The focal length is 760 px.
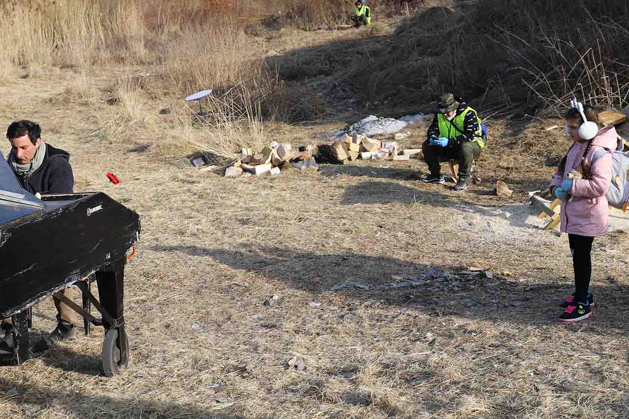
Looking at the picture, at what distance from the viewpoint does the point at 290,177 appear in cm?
1021

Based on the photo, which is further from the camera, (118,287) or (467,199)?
(467,199)

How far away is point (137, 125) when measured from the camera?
13.7 m

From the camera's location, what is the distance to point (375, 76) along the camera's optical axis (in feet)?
50.8

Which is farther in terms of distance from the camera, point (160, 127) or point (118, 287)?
point (160, 127)

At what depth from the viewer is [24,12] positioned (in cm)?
2069

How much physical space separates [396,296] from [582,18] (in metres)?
9.34

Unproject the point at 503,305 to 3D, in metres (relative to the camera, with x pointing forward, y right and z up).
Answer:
(5.63, 1.40, -0.71)

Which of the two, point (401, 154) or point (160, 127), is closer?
point (401, 154)

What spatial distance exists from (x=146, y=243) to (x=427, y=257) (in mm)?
2811

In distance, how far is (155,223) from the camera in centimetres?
825

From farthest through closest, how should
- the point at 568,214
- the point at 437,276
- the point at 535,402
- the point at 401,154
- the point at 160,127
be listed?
1. the point at 160,127
2. the point at 401,154
3. the point at 437,276
4. the point at 568,214
5. the point at 535,402

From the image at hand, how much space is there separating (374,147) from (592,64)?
3.78m

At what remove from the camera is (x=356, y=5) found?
2431 cm

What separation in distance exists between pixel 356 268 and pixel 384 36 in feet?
46.7

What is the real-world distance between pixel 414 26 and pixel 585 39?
6.34m

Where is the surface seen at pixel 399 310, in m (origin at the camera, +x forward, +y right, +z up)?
(5.60, 0.63, -0.75)

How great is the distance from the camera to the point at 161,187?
32.6 feet

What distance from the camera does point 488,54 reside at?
46.6 ft

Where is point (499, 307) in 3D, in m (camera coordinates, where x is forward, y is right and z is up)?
(5.58, 1.36, -0.72)

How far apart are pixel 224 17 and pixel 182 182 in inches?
572

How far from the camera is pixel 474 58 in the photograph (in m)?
14.4

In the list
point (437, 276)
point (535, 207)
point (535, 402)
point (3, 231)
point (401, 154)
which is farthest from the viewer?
point (401, 154)
